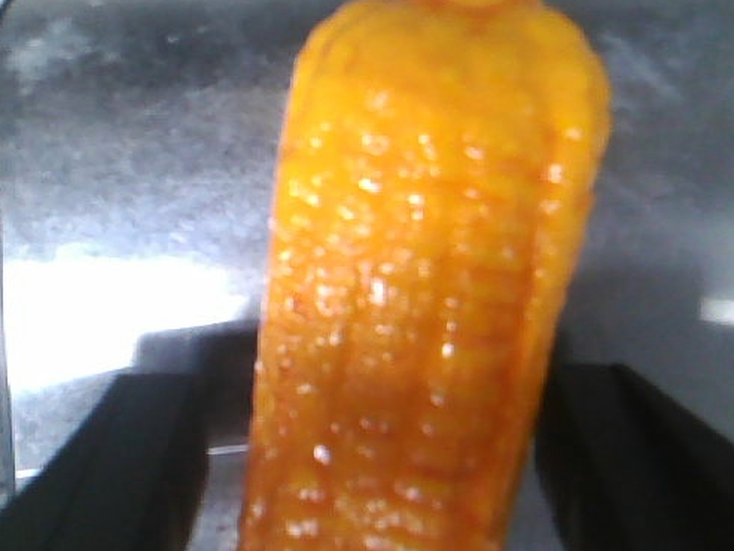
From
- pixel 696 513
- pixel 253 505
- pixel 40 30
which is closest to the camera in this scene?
pixel 696 513

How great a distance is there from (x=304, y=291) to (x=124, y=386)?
0.102ft

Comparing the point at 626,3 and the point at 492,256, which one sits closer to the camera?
the point at 492,256

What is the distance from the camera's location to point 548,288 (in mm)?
97

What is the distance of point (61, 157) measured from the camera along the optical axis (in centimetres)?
13.1

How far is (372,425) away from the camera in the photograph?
3.90 inches

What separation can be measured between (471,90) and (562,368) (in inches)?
1.82

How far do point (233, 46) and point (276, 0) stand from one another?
0.037ft

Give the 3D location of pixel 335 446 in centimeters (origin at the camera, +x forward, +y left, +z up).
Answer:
(10.1, 0.4, -2.3)

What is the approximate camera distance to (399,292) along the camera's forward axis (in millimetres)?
95

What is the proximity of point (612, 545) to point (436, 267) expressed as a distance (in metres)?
0.037

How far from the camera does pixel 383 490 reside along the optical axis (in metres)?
0.100

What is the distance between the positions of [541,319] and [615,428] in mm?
18

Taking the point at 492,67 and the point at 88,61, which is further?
the point at 88,61

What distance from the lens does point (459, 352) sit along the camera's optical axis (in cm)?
9.6

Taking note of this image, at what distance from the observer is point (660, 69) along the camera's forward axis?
0.130 metres

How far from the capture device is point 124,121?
0.428 ft

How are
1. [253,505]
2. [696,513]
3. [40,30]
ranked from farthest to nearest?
1. [40,30]
2. [253,505]
3. [696,513]

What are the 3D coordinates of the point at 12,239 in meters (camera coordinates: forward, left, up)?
(0.133, 0.065, 0.007)

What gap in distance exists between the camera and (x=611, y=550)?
87 millimetres

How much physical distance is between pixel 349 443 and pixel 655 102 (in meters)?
0.082

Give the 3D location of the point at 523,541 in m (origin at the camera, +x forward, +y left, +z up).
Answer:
(0.148, -0.030, -0.051)

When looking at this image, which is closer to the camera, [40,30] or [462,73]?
[462,73]
